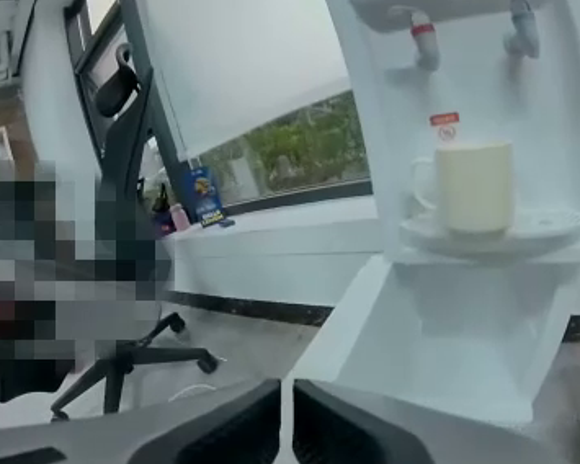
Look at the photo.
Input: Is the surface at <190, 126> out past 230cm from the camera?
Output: No
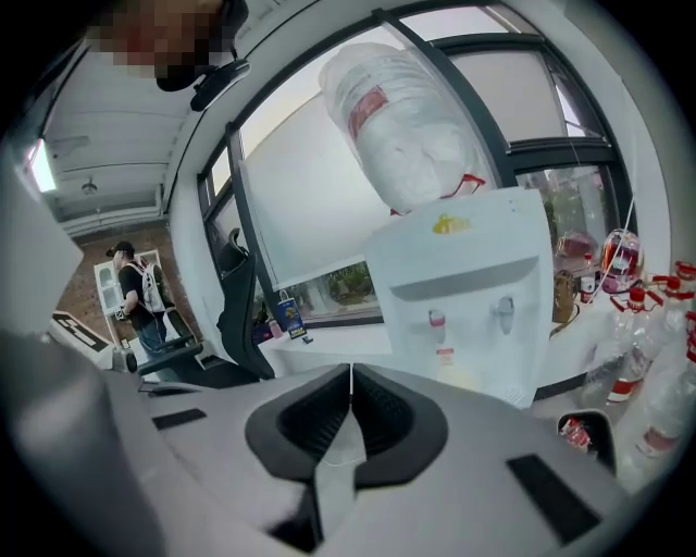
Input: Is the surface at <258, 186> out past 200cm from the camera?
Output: No
